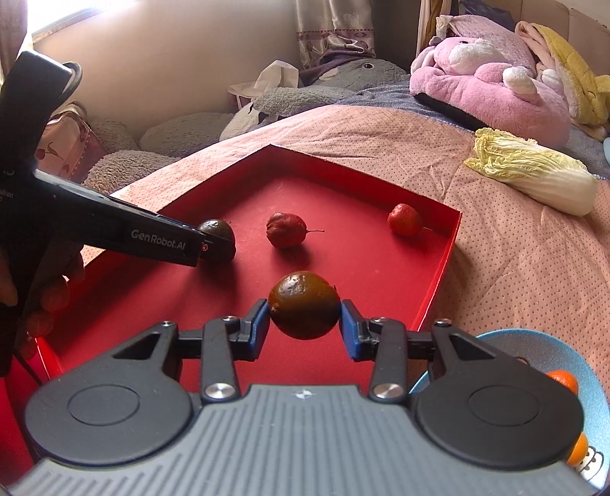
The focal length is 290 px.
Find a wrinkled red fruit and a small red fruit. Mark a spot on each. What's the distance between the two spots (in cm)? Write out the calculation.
Wrinkled red fruit: pixel (286, 230), depth ~ 23.7 cm
Small red fruit: pixel (404, 219), depth ~ 24.9 cm
Difference in the image plane ~ 10.7 cm
Depth difference = 24.9 - 23.7 = 1.2 cm
Straight-line distance = sqrt(difference in the image plane**2 + depth difference**2) = sqrt(10.7**2 + 1.2**2) = 10.8 cm
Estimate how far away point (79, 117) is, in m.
0.623
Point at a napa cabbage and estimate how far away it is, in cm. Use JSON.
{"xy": [534, 176], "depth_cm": 27.6}
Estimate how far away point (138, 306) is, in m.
0.205
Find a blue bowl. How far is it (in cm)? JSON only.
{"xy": [530, 345], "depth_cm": 15.0}
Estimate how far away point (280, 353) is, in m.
0.182
